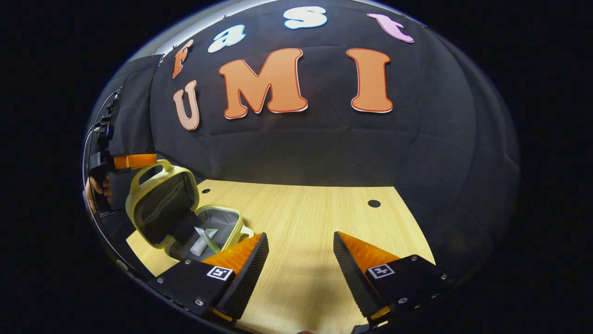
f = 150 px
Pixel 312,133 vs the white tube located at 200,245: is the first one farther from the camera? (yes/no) Yes.
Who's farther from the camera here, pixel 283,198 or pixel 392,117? Pixel 283,198.
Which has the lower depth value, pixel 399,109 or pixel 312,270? Pixel 312,270.
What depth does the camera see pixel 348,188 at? 662 mm.
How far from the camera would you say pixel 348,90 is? 395 mm.
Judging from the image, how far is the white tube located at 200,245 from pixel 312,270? 319 mm.
